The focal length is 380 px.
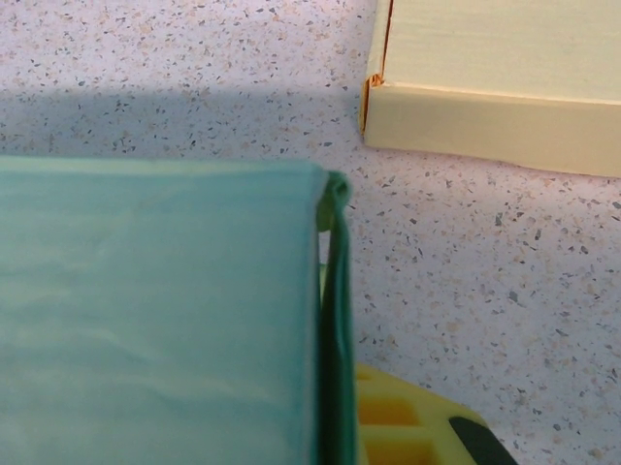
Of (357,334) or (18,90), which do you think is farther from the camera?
(18,90)

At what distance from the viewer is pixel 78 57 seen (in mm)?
206

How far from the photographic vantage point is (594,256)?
14.9 cm

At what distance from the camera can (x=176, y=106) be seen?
7.48 inches

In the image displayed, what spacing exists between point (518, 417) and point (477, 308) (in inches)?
1.59

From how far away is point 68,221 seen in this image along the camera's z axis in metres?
0.172

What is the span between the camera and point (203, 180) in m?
0.175

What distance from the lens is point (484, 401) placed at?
139 mm

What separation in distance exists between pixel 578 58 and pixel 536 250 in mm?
70

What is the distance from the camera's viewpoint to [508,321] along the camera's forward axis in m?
0.146

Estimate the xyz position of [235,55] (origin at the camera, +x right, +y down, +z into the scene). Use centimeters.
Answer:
(-4.0, -9.4, 19.5)

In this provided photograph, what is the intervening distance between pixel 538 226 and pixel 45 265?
214mm

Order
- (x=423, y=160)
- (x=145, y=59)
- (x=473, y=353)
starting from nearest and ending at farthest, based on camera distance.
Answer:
(x=473, y=353) → (x=423, y=160) → (x=145, y=59)

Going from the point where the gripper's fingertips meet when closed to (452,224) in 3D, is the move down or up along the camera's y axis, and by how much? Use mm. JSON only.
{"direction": "up", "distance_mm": 40}

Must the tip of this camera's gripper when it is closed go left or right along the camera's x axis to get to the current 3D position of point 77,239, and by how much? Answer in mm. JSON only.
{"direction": "left", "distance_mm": 107}

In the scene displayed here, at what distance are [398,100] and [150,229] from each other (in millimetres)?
116

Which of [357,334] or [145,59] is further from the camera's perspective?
[145,59]

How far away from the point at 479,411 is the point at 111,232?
0.168 meters

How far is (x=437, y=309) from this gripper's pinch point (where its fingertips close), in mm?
74

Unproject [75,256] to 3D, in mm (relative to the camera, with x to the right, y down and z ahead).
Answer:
(-106, 9, 169)

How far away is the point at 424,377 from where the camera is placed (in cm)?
14.3

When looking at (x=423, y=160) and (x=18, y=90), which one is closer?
(x=423, y=160)

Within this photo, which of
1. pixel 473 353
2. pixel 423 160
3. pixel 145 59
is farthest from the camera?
pixel 145 59

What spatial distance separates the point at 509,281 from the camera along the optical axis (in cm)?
15.0

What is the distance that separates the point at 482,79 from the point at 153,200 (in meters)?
0.142

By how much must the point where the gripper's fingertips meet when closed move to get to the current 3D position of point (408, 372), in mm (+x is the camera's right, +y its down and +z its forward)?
(35, 17, 51)

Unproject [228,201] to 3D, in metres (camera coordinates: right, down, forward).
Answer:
(-0.037, -0.016, 0.169)
